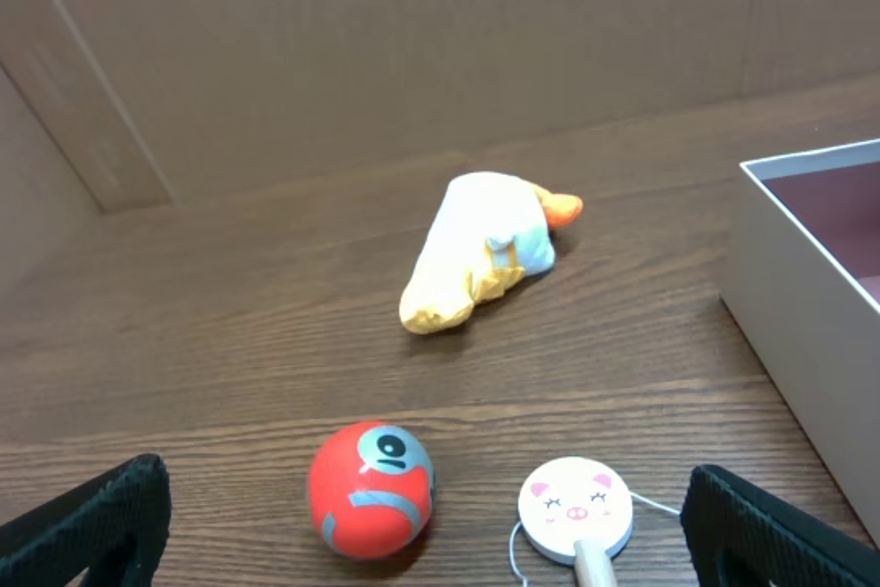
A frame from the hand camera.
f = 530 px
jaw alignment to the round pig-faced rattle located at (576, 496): 6.7 centimeters right / 11.5 centimeters down
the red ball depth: 22.0 centimeters
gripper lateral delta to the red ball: 2.4 centimeters left
